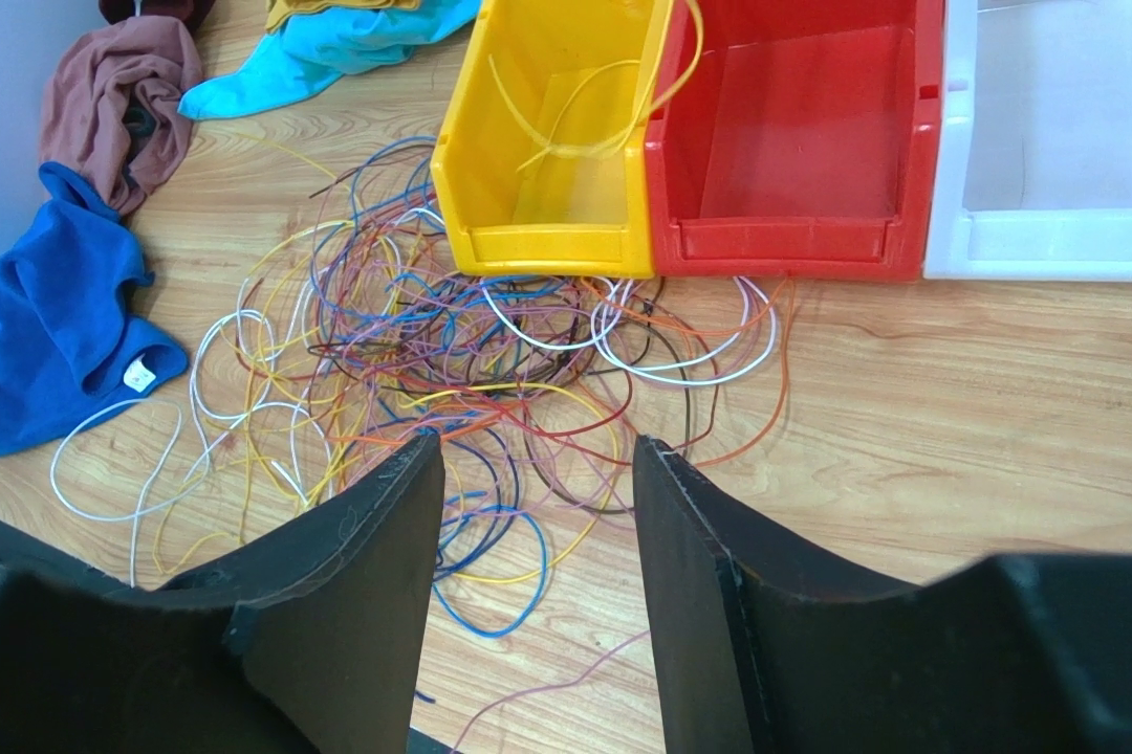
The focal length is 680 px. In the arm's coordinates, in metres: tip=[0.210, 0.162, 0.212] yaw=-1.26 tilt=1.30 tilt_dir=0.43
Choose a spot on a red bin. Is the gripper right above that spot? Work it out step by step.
Red bin: at (790, 145)
Going straight down, the gripper lands at: (712, 561)
Gap right in the picture ~ 0.067 m
Gap up in the picture ~ 0.219 m
Picture right, in the arm's axes = (cos(yaw), sin(yaw)) = (cos(-1.26), sin(-1.26)) = (0.306, -0.952)
Picture up, in the arm's axes = (-sin(yaw), cos(yaw)) = (0.952, 0.306)
Move = gap right * picture right + gap up * picture up = 0.067 * (0.306, -0.952) + 0.219 * (0.952, 0.306) = (0.229, 0.003) m
Target = tip + move = (0.210, 0.162) + (0.229, 0.003) = (0.439, 0.165) m
Length of the move = sqrt(0.229**2 + 0.003**2) = 0.229 m
Lined up (within 0.02 m)? 0.229 >= 0.02, so no
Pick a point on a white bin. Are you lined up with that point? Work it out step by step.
White bin: at (1074, 192)
Going straight down, the gripper lands at: (712, 561)
Gap right in the picture ~ 0.181 m
Gap up in the picture ~ 0.152 m
Picture right, in the arm's axes = (cos(yaw), sin(yaw)) = (cos(-1.26), sin(-1.26)) = (0.306, -0.952)
Picture up, in the arm's axes = (-sin(yaw), cos(yaw)) = (0.952, 0.306)
Move = gap right * picture right + gap up * picture up = 0.181 * (0.306, -0.952) + 0.152 * (0.952, 0.306) = (0.200, -0.126) m
Target = tip + move = (0.210, 0.162) + (0.200, -0.126) = (0.410, 0.036) m
Length of the move = sqrt(0.200**2 + (-0.126)**2) = 0.236 m
Lined up (within 0.02 m)? 0.236 >= 0.02, so no
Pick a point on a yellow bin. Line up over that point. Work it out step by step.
Yellow bin: at (543, 207)
Going straight down, the gripper lands at: (712, 561)
Gap right in the picture ~ -0.081 m
Gap up in the picture ~ 0.221 m
Picture right, in the arm's axes = (cos(yaw), sin(yaw)) = (cos(-1.26), sin(-1.26)) = (0.306, -0.952)
Picture up, in the arm's axes = (-sin(yaw), cos(yaw)) = (0.952, 0.306)
Move = gap right * picture right + gap up * picture up = -0.081 * (0.306, -0.952) + 0.221 * (0.952, 0.306) = (0.186, 0.145) m
Target = tip + move = (0.210, 0.162) + (0.186, 0.145) = (0.396, 0.307) m
Length of the move = sqrt(0.186**2 + 0.145**2) = 0.236 m
Already lined up (within 0.02 m)? 0.236 >= 0.02, so no
